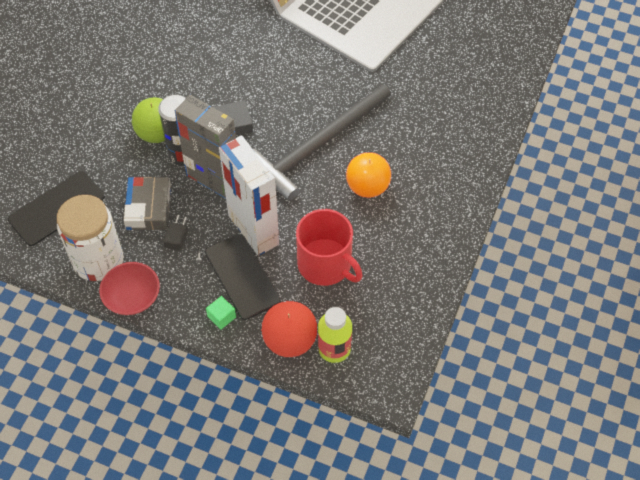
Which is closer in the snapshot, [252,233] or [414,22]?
[252,233]

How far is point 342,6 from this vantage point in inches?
75.58

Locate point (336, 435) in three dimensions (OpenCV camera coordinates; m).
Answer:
(0.036, 0.431, 2.241)

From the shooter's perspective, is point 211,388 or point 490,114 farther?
point 211,388

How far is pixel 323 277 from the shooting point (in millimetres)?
1599

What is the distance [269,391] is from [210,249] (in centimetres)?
72.9

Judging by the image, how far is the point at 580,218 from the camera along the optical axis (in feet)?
8.322

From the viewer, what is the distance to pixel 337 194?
5.618 feet

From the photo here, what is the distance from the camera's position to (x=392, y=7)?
1.918m

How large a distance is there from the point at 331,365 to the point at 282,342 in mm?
96

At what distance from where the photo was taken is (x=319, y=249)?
1.652m

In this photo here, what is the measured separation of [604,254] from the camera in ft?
8.144

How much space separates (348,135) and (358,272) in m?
0.317

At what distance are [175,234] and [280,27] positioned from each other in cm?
49.8

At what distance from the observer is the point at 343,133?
1.779 metres

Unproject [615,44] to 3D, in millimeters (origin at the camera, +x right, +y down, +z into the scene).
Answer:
(824, -545, 2835)
